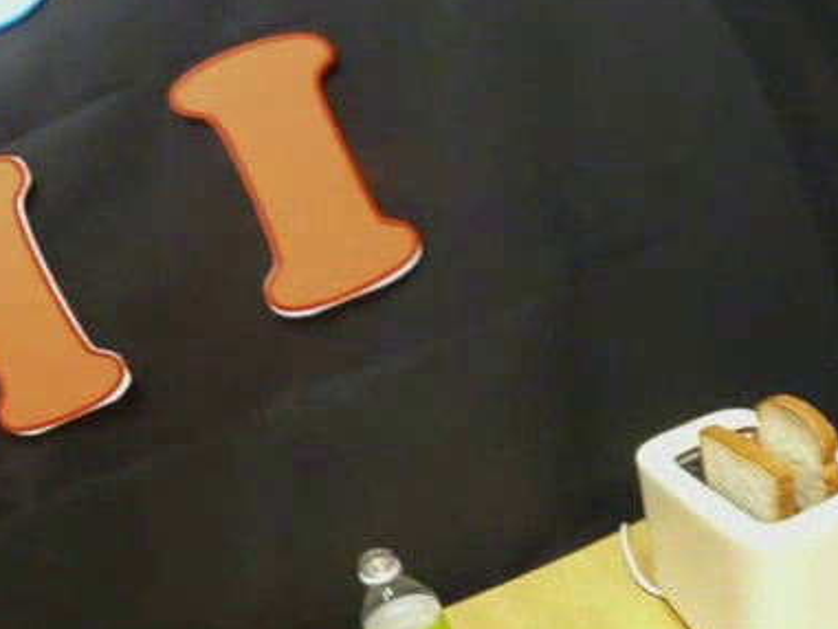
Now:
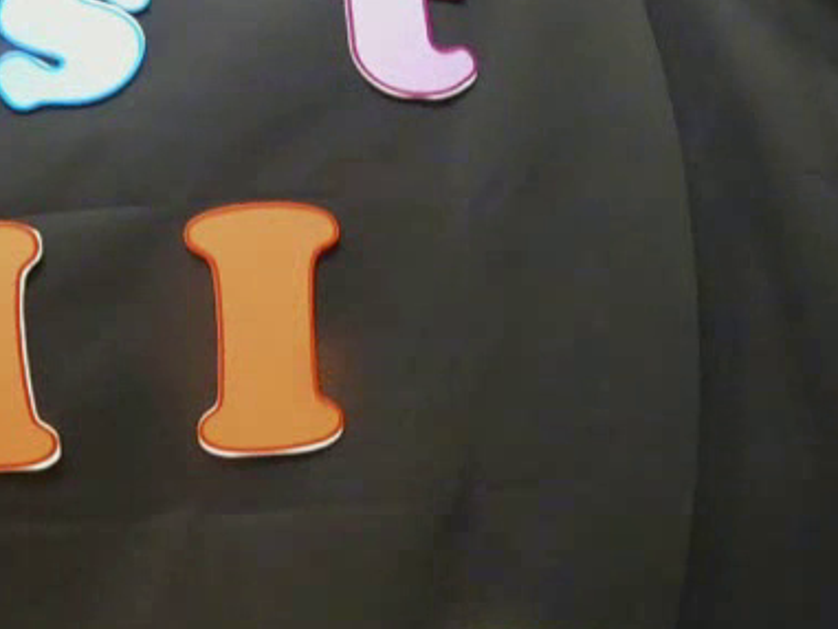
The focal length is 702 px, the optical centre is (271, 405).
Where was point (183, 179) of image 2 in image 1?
[148, 51]
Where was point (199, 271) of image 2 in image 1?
[200, 134]
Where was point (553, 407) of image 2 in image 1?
[630, 173]
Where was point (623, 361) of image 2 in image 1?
[678, 109]
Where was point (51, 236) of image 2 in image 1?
[34, 155]
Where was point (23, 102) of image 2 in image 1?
out of view
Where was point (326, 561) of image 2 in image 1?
[463, 405]
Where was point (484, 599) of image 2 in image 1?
[643, 384]
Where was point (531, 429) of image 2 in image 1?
[618, 202]
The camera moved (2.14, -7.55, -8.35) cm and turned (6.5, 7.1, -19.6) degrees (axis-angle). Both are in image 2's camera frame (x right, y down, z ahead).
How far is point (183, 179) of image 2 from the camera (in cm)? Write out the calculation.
Match in image 1: (148, 51)
Lens distortion: too large to triangulate
Depth by eye: about 71.8 cm
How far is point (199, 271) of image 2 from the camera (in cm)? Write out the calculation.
Match in image 1: (200, 134)
Lens distortion: too large to triangulate
Depth by eye: about 73.6 cm
